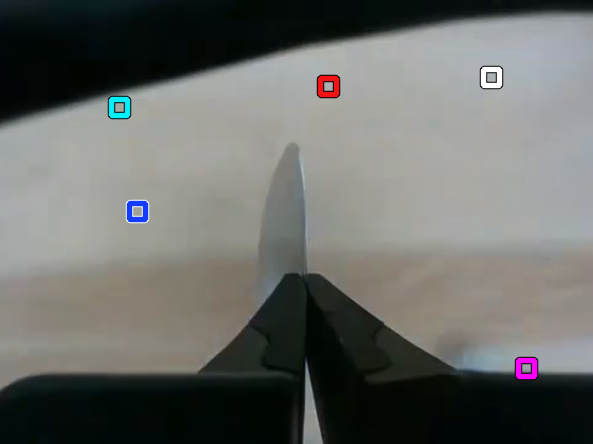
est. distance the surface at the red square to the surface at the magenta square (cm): 17.3
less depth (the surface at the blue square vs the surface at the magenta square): surface at the blue square
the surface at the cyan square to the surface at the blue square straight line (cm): 3.8
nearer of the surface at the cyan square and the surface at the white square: surface at the cyan square
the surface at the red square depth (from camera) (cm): 15.2
